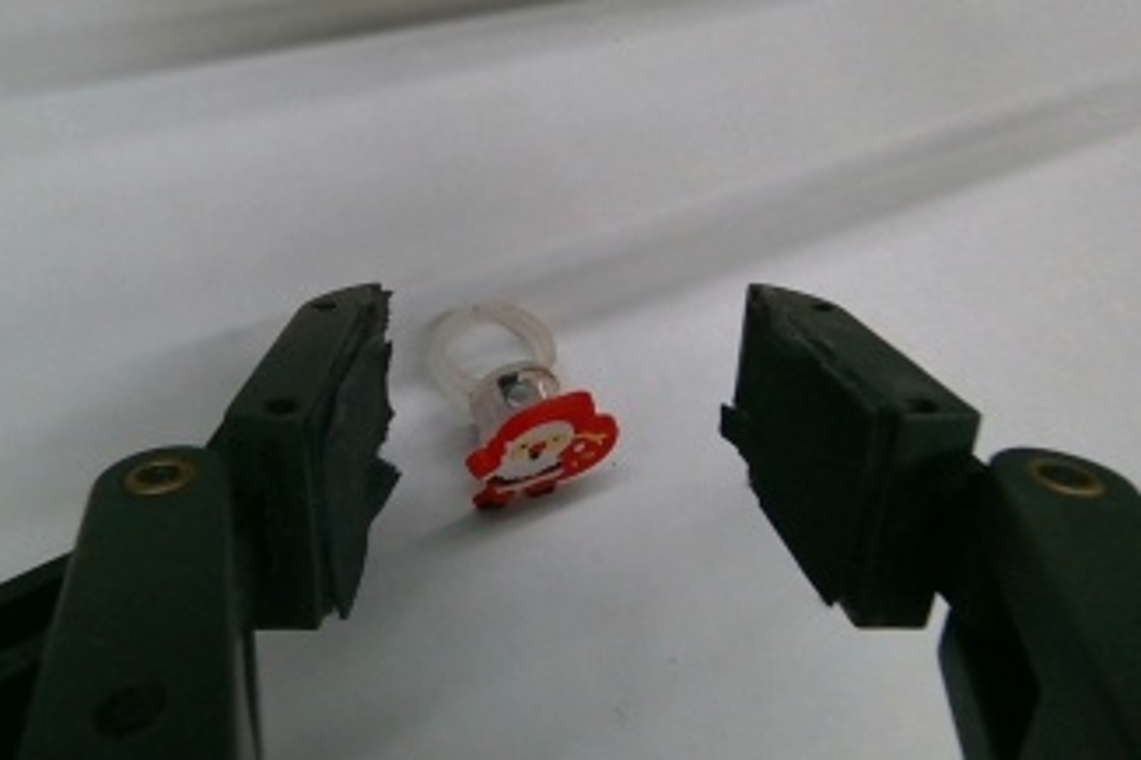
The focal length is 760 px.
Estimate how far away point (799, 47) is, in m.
0.18
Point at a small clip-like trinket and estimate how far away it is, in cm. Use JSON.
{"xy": [551, 436], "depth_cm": 11.0}
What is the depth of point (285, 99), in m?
0.14
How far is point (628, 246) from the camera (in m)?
0.15
